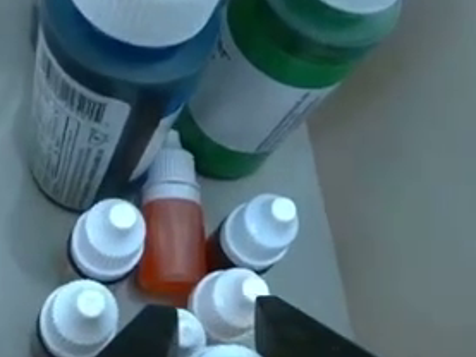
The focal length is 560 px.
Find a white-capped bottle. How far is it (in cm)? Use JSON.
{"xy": [253, 237], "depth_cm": 14.3}
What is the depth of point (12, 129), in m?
0.171
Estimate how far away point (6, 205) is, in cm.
16.4
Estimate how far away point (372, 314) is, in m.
0.169
